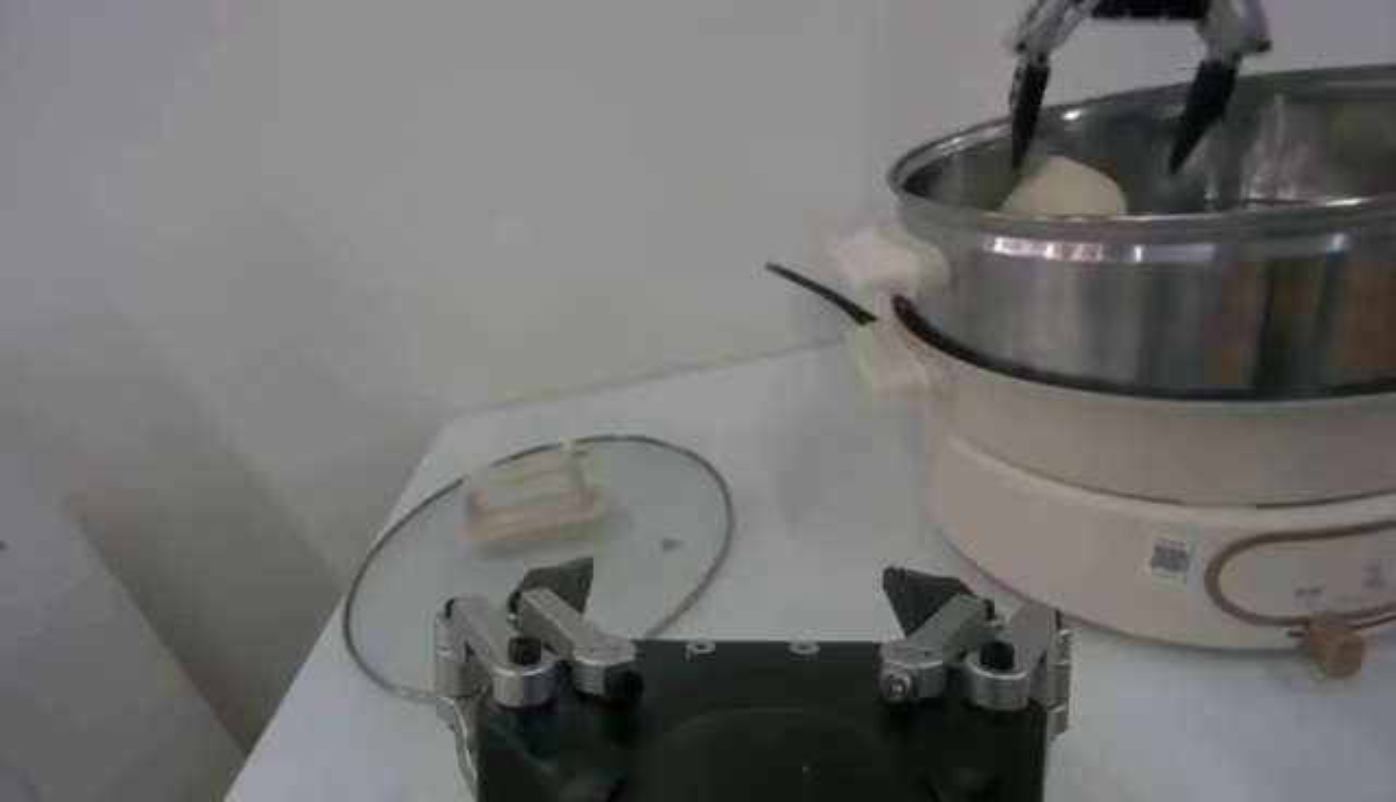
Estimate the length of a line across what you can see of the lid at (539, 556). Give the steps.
True span ≈ 27.6 cm
Opposite edges: (346, 614), (729, 500)
Span in the image = sqrt((729 - 346)^2 + (614 - 500)^2) = 400 px
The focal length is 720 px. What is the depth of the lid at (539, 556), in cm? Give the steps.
Depth = focal length * true span / span in the image = 720 * 27.6 / 400 = 49.7 cm
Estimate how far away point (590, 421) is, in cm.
68.0
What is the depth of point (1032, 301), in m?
0.301
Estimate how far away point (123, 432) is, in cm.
73.2
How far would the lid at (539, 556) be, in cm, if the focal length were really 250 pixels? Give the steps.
Depth = focal length * true span / span in the image = 250 * 27.6 / 400 = 17.2 cm
